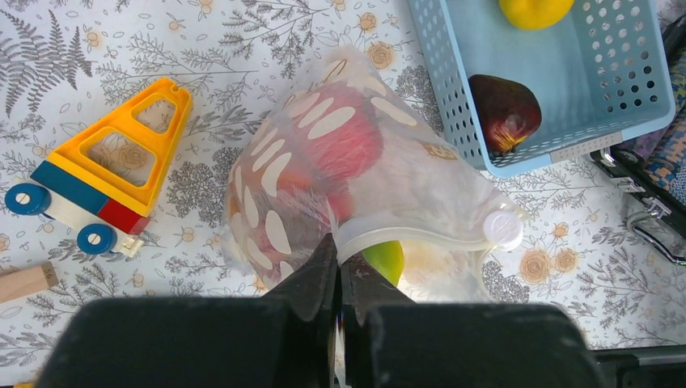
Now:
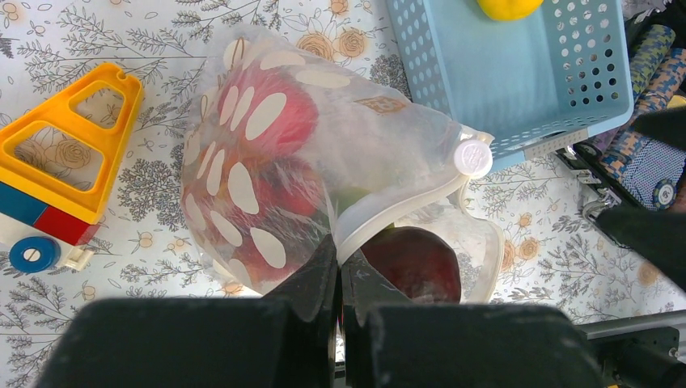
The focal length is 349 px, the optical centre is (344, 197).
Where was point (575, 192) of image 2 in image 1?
[618, 203]
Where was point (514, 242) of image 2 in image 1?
[549, 253]
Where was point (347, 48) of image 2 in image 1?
[375, 60]
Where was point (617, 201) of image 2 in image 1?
[666, 212]
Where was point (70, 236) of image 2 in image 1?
[125, 226]
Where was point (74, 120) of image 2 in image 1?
[135, 126]
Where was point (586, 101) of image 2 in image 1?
[623, 106]
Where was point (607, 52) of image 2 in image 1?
[643, 55]
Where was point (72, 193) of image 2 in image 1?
[129, 188]
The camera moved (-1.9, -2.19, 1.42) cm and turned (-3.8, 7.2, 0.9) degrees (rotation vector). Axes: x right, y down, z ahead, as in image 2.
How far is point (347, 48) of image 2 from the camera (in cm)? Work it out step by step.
Same point in image 1: (375, 60)
Lens distortion: small
Without the rotation = (375, 60) rotated by (3.8, -7.2, -0.9) degrees = (329, 33)
Parallax in x = 329 - 347 = -18 px
Pixels from centre = 329 - 344 = -15 px
Depth = (focal length · move right - pixels from centre · move ahead) / parallax = (349 · (-1.9) - (-15) · 1.42) / (-18) = (-663.1 - (-21.3)) / (-18) = -641.8 / (-18) = 35.7 cm
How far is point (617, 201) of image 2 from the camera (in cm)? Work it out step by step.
Same point in image 1: (666, 212)
Lens distortion: small
Without the rotation = (666, 212) rotated by (3.8, -7.2, -0.9) degrees = (593, 184)
Parallax in x = 593 - 617 = -24 px
Pixels from centre = 593 - 344 = 249 px
Depth = (focal length · move right - pixels from centre · move ahead) / parallax = (349 · (-1.9) - 249 · 1.42) / (-24) = (-663.1 - 353.58) / (-24) = -1016.68 / (-24) = 42.4 cm
